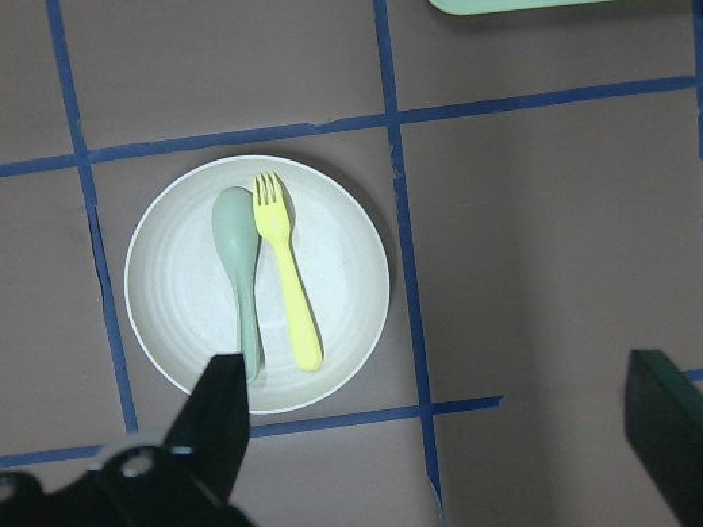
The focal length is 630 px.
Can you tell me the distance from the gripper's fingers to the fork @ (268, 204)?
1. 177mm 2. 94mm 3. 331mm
3. 331mm
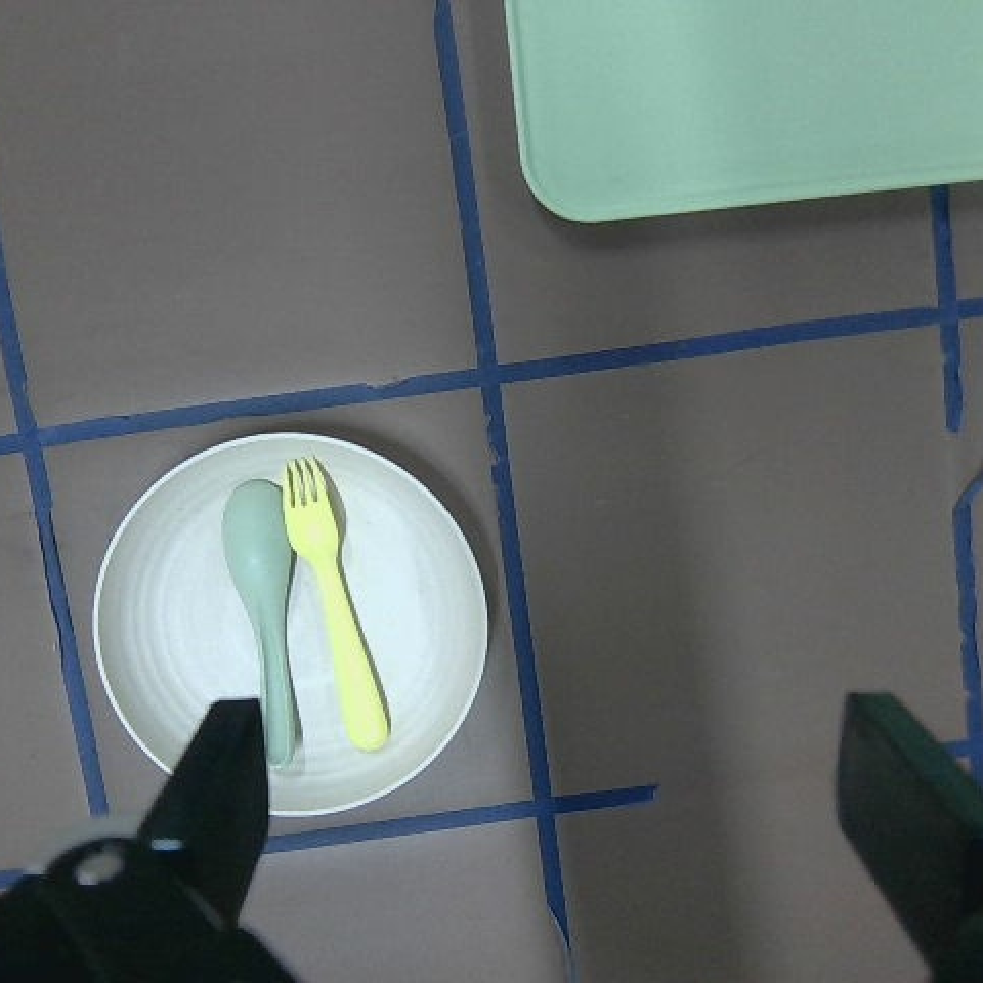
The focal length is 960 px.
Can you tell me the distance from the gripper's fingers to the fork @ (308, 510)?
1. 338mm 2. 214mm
1. 338mm
